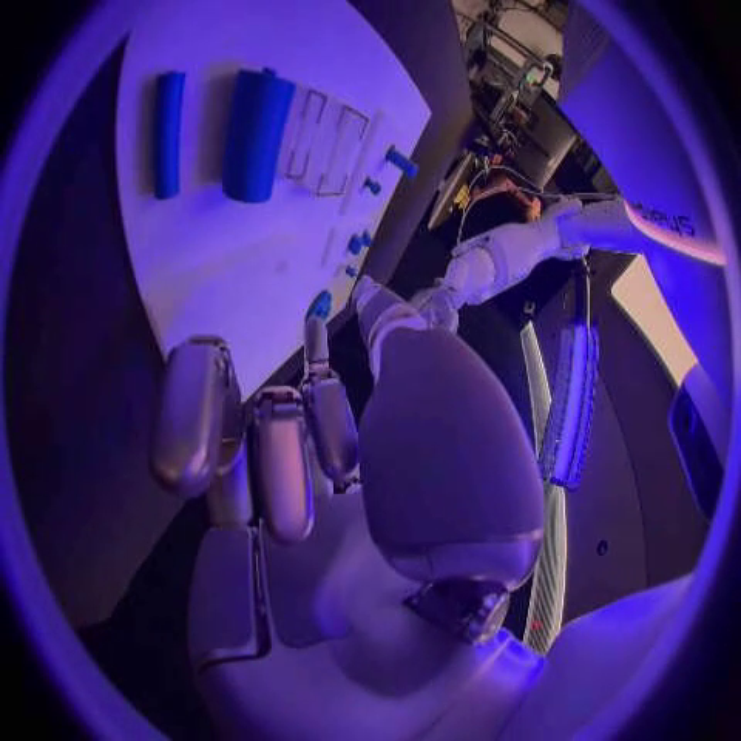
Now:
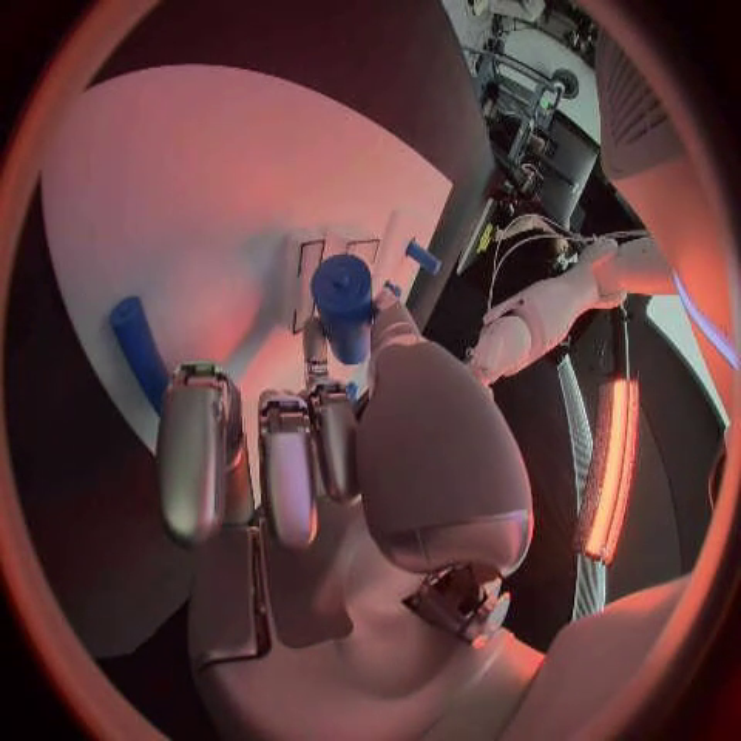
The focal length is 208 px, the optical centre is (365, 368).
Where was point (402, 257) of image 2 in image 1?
[383, 158]
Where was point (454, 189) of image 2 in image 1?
[432, 119]
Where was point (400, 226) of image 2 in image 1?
[383, 129]
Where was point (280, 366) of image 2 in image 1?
[267, 218]
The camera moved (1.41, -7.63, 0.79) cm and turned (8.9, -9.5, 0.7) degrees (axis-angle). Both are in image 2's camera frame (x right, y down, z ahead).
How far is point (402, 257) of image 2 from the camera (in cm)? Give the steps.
Match in image 1: (383, 158)
Lens distortion: too large to triangulate
Estimated depth ≈ 25.1 cm
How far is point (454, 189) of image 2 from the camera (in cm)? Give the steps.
Match in image 1: (432, 119)
Lens distortion: too large to triangulate
Estimated depth ≈ 27.3 cm
